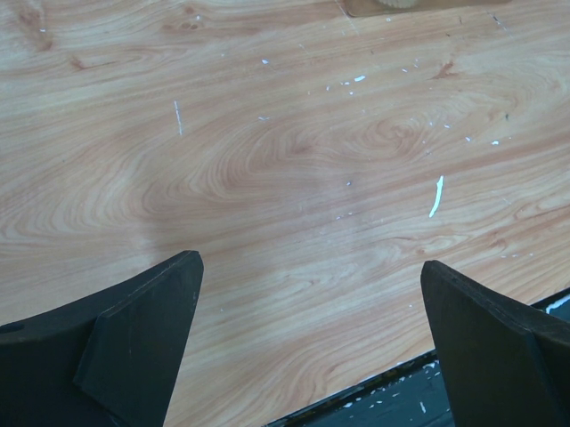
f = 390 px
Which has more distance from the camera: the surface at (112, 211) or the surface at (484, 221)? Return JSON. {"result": "surface at (484, 221)"}
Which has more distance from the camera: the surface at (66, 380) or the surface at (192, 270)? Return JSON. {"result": "surface at (192, 270)"}
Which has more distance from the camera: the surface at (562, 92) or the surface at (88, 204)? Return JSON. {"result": "surface at (562, 92)"}
